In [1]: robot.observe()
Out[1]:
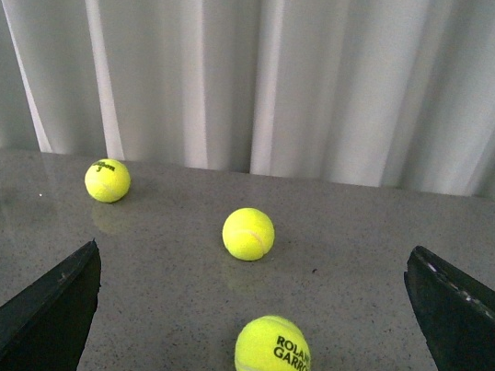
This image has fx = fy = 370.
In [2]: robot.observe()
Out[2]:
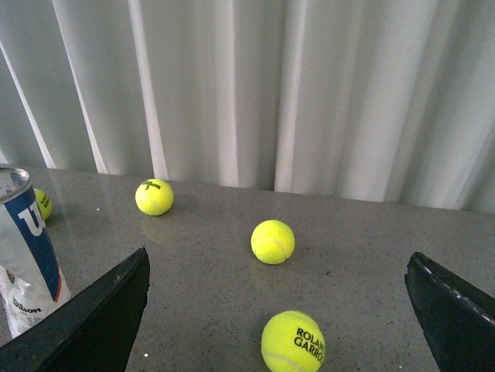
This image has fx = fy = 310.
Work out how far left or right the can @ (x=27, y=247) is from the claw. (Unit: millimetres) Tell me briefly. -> Around 195 mm left.
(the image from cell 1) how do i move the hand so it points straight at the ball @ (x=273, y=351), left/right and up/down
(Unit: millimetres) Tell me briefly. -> That's 39 mm right and 223 mm down.
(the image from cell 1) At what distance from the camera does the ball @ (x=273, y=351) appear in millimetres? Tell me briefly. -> It's roughly 316 mm from the lens.
